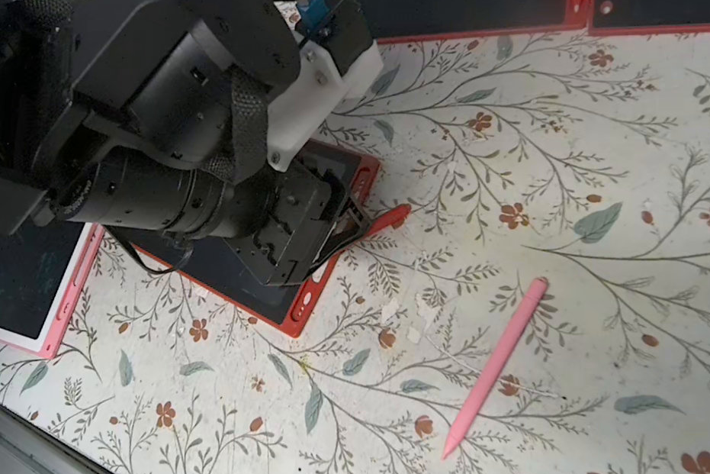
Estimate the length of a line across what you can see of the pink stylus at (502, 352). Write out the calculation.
True size ≈ 12.1 cm
Edges: (444, 457), (544, 278)
Size in pixels = sqrt((544 - 444)^2 + (457 - 278)^2) = 205 px
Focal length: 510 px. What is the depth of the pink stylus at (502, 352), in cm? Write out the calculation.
Distance from the camera = focal length * true size / size in pixels = 510 * 12.1 / 205 = 30.1 cm
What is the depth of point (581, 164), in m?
0.341
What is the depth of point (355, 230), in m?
0.340
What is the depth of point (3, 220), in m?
0.197
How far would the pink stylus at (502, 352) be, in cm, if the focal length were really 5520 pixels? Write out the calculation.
Distance from the camera = focal length * true size / size in pixels = 5520 * 12.1 / 205 = 325.8 cm
